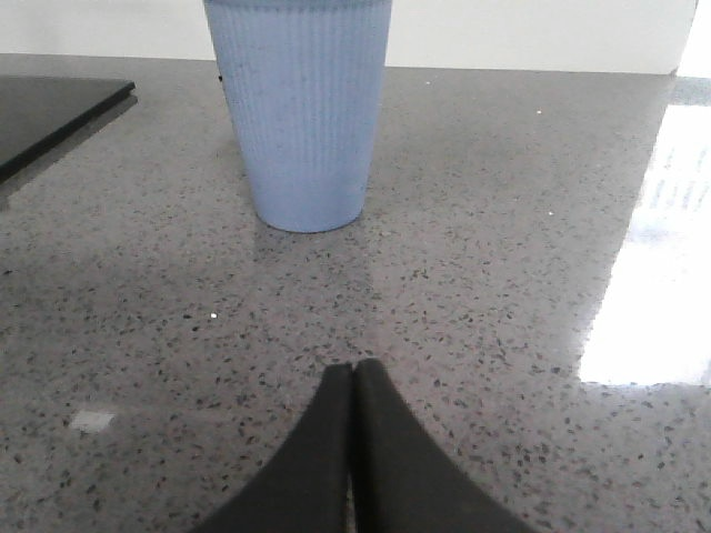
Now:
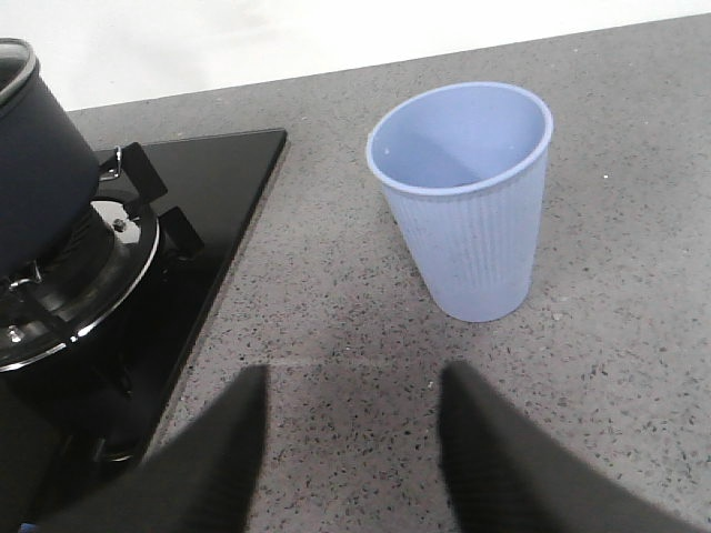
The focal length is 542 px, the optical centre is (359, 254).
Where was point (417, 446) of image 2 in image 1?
[194, 328]
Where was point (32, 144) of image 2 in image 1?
out of view
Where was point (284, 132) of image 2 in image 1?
[131, 84]
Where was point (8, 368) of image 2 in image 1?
out of view
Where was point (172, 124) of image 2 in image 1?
[5, 69]
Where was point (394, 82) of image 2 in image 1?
hidden
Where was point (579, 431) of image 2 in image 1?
[390, 319]
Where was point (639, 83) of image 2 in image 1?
[487, 100]
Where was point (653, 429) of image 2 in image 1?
[470, 320]
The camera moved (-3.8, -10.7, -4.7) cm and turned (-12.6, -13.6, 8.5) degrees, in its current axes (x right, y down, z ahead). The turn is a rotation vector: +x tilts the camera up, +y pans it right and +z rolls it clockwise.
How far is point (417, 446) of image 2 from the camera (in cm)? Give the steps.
Match in image 1: (194, 328)
Lens distortion: small
Without the rotation = (194, 328) rotated by (12.6, 13.6, -8.5) degrees = (332, 221)
Shift in y = 221 - 446 = -225 px
Pixels from centre = 221 - 254 = -33 px
Depth = (focal length × move down - pixels from centre × move ahead) / shift = (542 × (-10.7) - (-33) × (-4.7)) / (-225) = (-5799.4 - 155.1) / (-225) = -5954.5 / (-225) = 26.5 cm
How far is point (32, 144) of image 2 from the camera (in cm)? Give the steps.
Match in image 1: out of view, so can't triangulate
Depth by eye ≈ 32.9 cm
